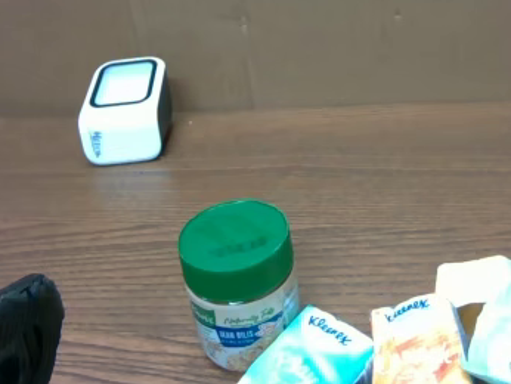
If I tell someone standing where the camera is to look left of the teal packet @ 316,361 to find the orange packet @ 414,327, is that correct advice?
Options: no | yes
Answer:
no
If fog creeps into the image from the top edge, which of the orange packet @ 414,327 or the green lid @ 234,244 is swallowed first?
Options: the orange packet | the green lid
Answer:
the green lid
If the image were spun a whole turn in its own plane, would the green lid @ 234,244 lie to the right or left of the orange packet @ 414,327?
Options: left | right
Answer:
left
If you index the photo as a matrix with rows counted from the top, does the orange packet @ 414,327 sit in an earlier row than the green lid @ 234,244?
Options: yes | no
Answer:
no
